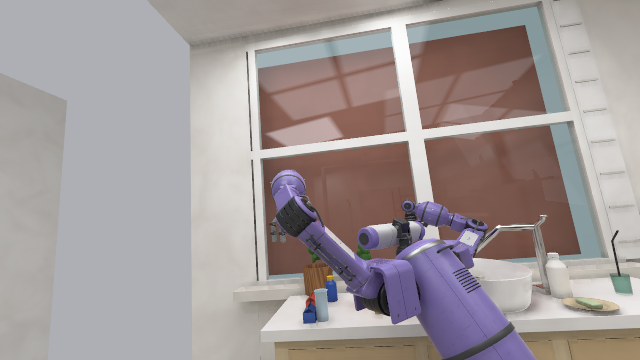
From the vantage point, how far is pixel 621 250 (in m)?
1.64

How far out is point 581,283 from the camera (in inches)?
57.57

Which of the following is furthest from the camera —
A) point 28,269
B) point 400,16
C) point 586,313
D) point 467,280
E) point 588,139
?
point 28,269

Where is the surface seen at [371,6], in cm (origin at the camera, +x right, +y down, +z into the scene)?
(41.0, -138.0, 207.2)

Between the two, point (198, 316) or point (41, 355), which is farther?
point (41, 355)

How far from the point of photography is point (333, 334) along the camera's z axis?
115.5cm

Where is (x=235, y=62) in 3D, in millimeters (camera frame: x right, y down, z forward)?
(-725, -1008, 2235)

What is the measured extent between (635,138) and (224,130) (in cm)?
293.3

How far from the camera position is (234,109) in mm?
2168

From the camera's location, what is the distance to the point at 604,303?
112.7cm

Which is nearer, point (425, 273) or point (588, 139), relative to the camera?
point (425, 273)

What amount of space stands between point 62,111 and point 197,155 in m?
2.16

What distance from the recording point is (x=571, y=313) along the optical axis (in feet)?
3.56

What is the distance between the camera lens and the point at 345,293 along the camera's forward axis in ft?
5.54

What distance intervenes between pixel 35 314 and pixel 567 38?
16.856 feet

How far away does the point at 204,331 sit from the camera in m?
1.92

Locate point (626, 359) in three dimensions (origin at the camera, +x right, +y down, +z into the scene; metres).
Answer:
(1.216, 0.712, 1.033)

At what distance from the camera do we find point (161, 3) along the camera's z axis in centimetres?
187.8

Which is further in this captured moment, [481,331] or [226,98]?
[226,98]

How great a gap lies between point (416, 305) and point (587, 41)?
7.858 ft

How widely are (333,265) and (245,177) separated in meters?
1.50

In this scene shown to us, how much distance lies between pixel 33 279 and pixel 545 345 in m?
4.00

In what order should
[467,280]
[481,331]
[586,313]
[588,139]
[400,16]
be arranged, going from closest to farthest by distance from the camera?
1. [481,331]
2. [467,280]
3. [586,313]
4. [588,139]
5. [400,16]
